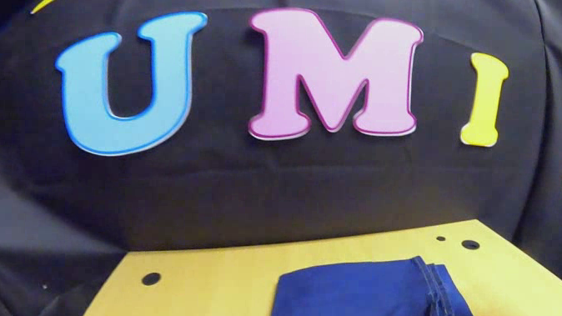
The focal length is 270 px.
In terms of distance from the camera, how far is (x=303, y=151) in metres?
0.583

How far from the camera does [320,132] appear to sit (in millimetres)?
570

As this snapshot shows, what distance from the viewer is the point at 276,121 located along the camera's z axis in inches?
21.44

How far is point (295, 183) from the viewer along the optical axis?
0.614 meters

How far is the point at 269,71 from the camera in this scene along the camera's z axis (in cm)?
50.4
